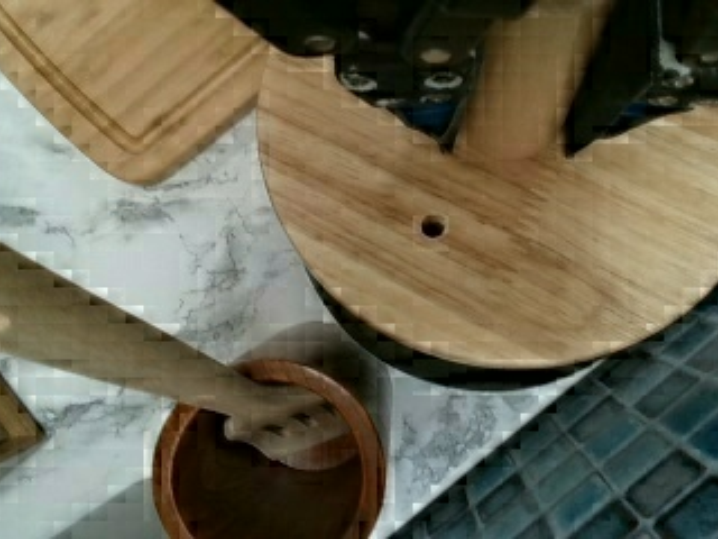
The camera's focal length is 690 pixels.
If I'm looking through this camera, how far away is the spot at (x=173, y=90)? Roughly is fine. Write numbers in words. Forty centimetres
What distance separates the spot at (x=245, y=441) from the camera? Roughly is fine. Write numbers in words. Thirty-six centimetres
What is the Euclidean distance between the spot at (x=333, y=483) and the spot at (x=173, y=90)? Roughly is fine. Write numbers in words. Twenty-three centimetres
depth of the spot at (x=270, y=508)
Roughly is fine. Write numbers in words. Thirty-three centimetres
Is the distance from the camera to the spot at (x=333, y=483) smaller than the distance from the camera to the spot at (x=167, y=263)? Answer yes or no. Yes
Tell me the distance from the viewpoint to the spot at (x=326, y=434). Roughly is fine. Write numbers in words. Thirty-nine centimetres
